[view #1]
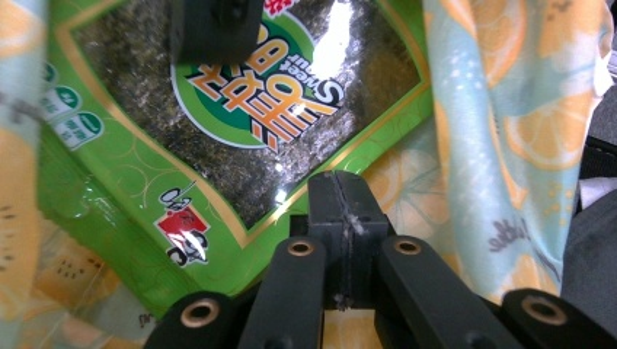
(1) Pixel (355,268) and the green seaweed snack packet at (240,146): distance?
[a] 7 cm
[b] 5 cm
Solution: a
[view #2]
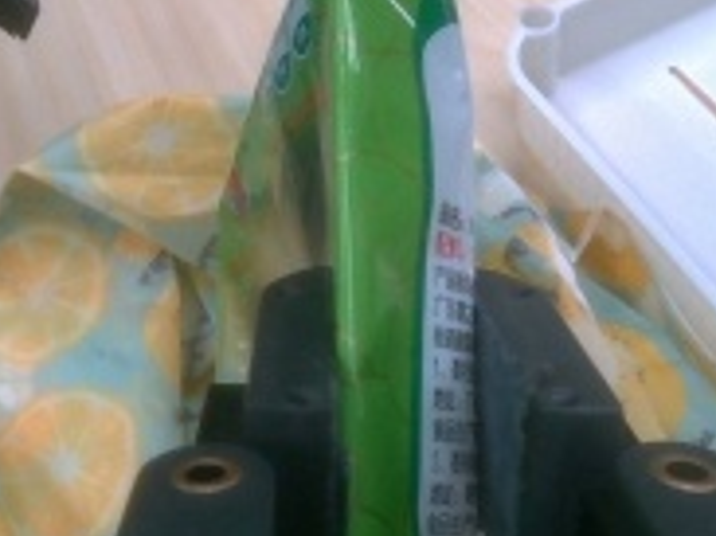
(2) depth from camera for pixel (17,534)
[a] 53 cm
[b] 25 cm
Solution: b
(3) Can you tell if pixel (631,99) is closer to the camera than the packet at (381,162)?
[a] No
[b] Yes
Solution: a
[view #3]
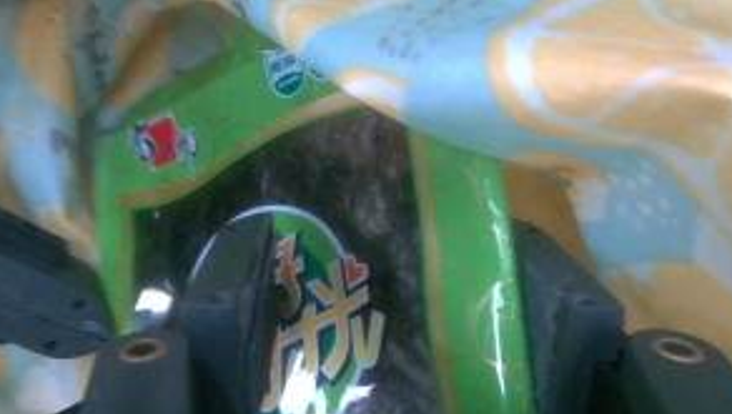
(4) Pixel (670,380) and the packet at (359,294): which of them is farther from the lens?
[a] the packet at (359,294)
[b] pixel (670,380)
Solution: a
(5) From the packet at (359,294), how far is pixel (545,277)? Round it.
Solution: 3 cm
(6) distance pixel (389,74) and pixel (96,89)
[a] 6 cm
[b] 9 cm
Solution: b
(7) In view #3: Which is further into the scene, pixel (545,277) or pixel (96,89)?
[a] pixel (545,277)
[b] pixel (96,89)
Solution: b
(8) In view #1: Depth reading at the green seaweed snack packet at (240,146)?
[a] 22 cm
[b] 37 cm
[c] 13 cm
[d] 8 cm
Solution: c
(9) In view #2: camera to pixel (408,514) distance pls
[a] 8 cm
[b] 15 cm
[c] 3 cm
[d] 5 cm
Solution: a
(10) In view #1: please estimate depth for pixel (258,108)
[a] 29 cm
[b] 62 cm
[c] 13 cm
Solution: c
